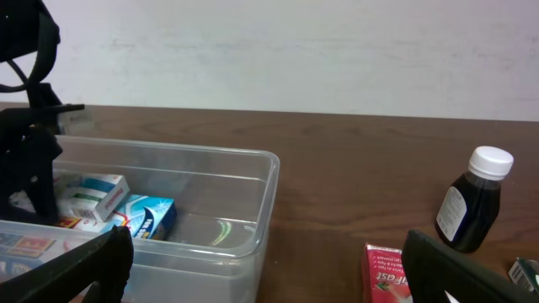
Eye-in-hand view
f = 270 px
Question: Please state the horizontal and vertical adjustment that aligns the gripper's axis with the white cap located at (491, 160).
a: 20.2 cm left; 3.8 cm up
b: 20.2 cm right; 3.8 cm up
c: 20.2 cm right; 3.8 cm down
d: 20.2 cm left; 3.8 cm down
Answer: c

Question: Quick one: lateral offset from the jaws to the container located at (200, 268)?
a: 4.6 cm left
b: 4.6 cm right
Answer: a

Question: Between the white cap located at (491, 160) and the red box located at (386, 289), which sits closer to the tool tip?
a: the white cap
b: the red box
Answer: b

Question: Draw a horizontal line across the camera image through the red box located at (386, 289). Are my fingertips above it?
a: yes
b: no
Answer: a

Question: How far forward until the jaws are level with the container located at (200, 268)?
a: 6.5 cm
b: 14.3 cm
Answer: a

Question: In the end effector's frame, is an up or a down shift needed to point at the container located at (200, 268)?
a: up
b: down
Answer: b

